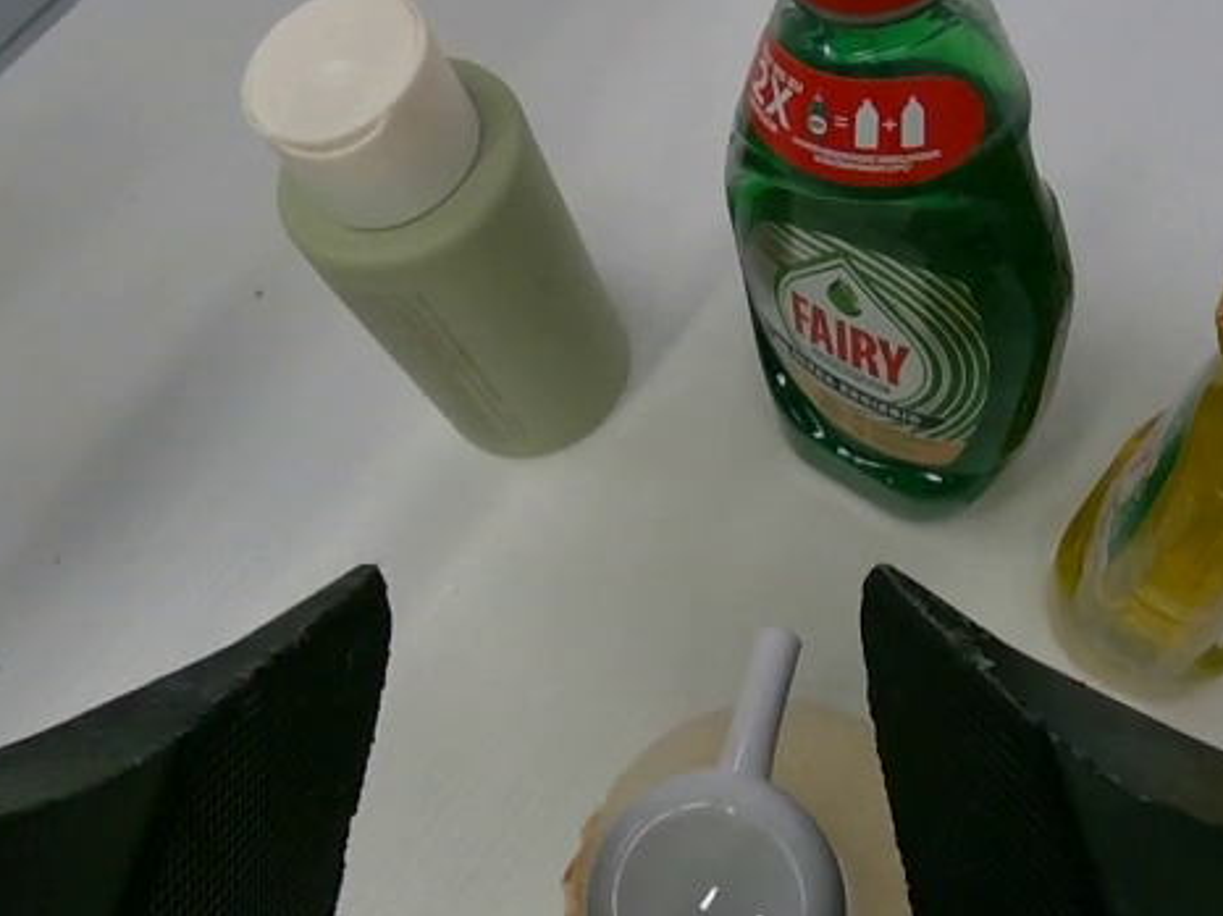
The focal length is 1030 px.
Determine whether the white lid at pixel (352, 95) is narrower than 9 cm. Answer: Yes
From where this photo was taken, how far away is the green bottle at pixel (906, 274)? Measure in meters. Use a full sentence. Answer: The camera sees the green bottle at pixel (906, 274) at a depth of 0.218 m.
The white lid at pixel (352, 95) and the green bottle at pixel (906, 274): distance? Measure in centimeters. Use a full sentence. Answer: Taking depth into account, the white lid at pixel (352, 95) and the green bottle at pixel (906, 274) are 12.9 cm apart.
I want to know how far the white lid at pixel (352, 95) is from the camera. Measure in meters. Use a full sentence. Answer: The white lid at pixel (352, 95) has a depth from the camera of 0.231 m.
